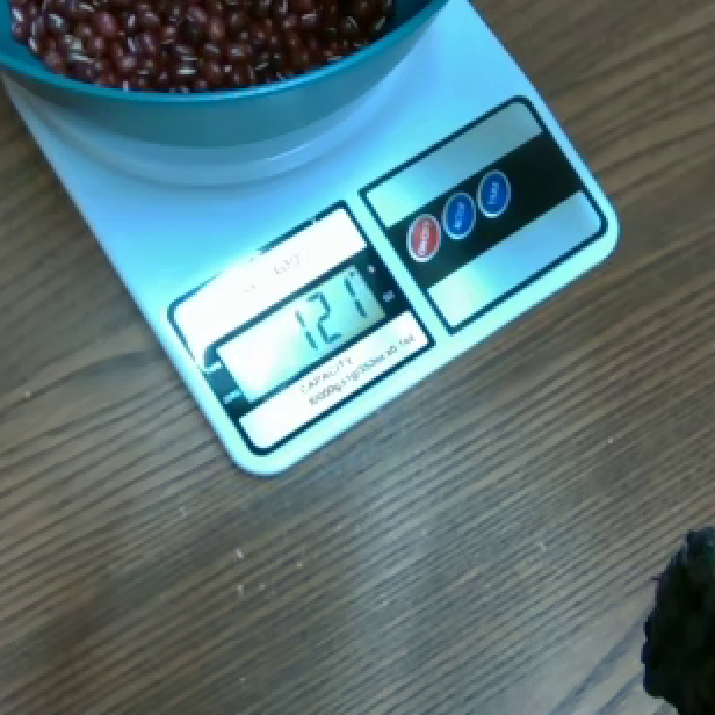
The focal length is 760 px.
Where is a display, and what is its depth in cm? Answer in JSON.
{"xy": [333, 314], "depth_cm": 24.0}
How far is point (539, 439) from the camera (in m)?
0.251
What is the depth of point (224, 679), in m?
0.232
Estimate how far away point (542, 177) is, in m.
0.252
